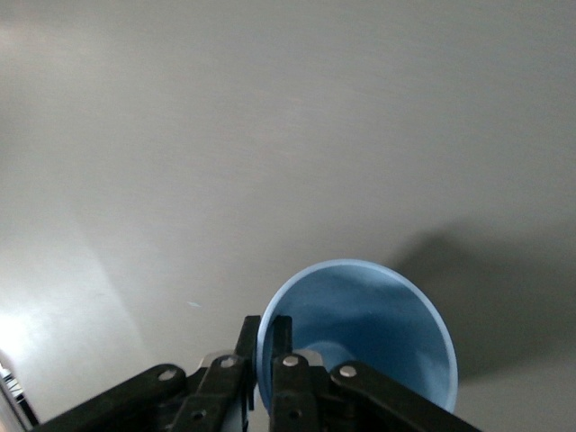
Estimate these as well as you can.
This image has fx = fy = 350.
How far is point (536, 67) from me, looking through this camera? 142 mm
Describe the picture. A black gripper has its fingers at the rim of a light blue cup on a plain grey surface, with a shadow to the right.
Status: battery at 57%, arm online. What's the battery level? 57%
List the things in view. Blue cup, black gripper, plain grey surface
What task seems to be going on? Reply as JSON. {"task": "gripping a blue cup by its rim"}
The cup at (378, 315) is how far from the camera? 179 mm
Distance to point (265, 172) exceeds distance to point (300, 306) by how much? 54 mm
